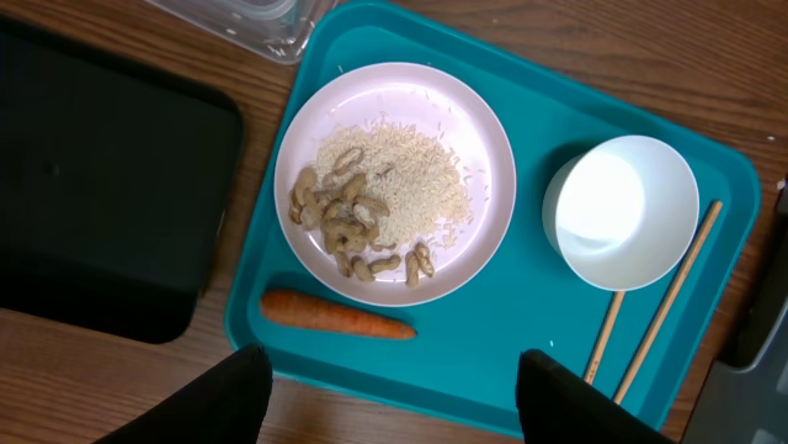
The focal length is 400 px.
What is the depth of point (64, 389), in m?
0.32
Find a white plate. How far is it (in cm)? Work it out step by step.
Location: (403, 91)
Edge pixels: (395, 63), (395, 305)
Size in the image = 305 - 63 = 242 px
True size ≈ 18.7 cm
Distance = focal length × true size / size in the image = 400 × 18.7 / 242 = 30.9 cm
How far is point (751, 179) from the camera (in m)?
0.34
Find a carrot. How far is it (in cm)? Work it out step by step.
Location: (291, 308)
Edge pixels: (262, 304), (404, 323)
Size in the image = √((404 - 262)² + (323 - 304)²) = 143 px
True size ≈ 11.5 cm
Distance = focal length × true size / size in the image = 400 × 11.5 / 143 = 32.2 cm
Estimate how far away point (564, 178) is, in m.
0.30
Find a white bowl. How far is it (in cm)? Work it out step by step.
Location: (619, 207)
Edge pixels: (590, 151), (659, 276)
Size in the image = √((659 - 590)² + (276 - 151)²) = 143 px
True size ≈ 11.5 cm
Distance = focal length × true size / size in the image = 400 × 11.5 / 143 = 32.2 cm
